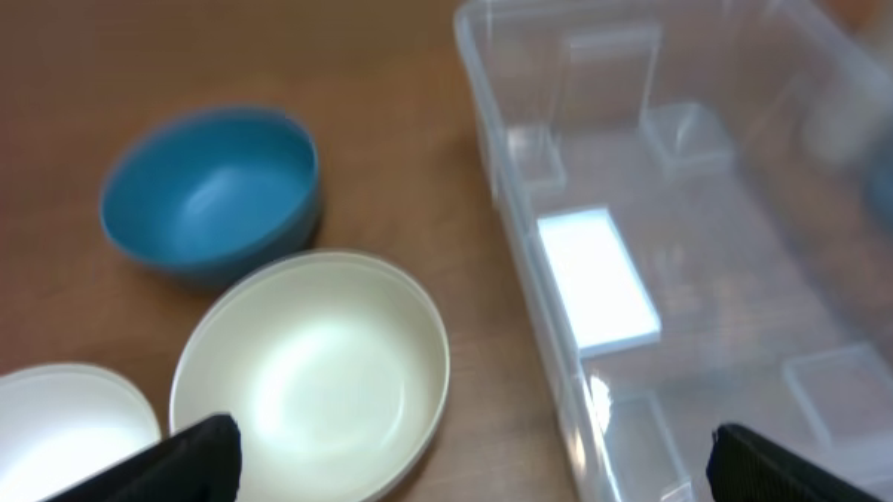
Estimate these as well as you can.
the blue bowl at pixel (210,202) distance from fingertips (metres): 0.438
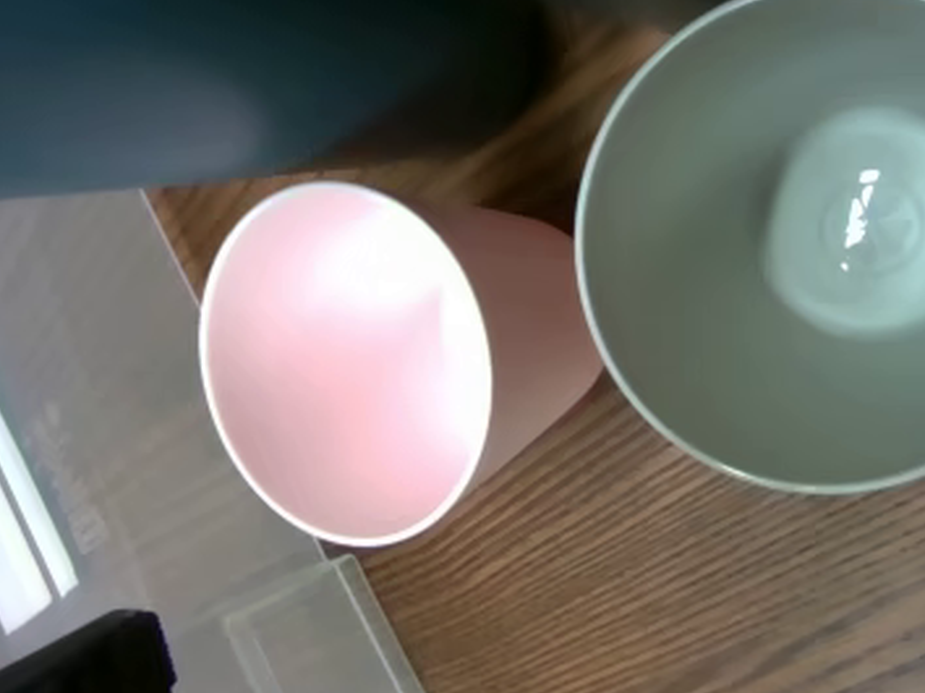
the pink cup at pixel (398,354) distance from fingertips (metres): 0.139
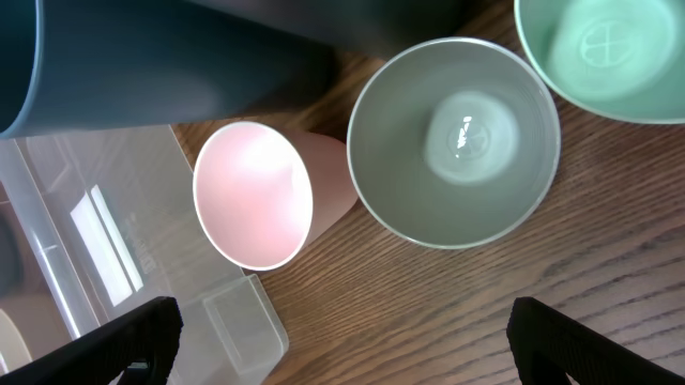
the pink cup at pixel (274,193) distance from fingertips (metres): 0.138
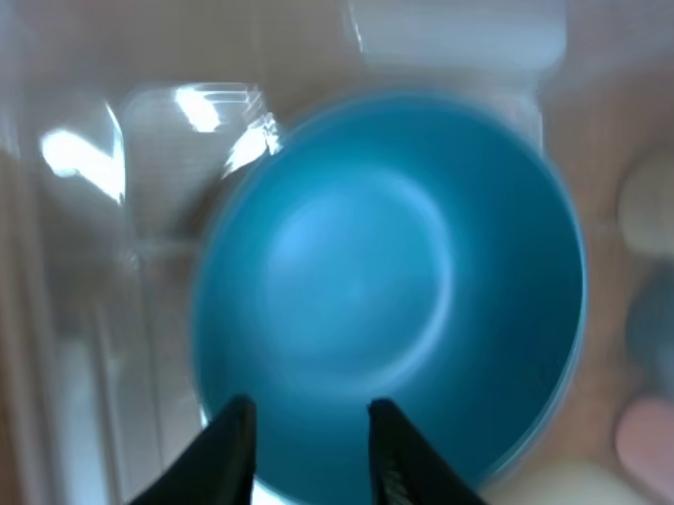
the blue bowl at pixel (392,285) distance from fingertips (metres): 0.147
